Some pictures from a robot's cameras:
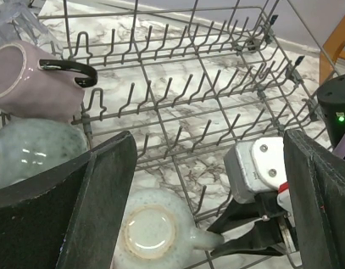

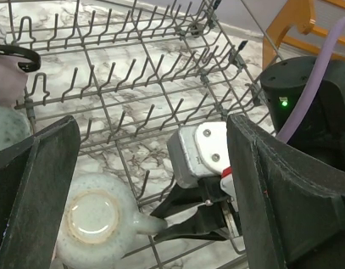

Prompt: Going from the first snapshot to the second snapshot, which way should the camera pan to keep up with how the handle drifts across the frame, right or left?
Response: left

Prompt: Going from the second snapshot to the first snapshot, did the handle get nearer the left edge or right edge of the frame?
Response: right edge

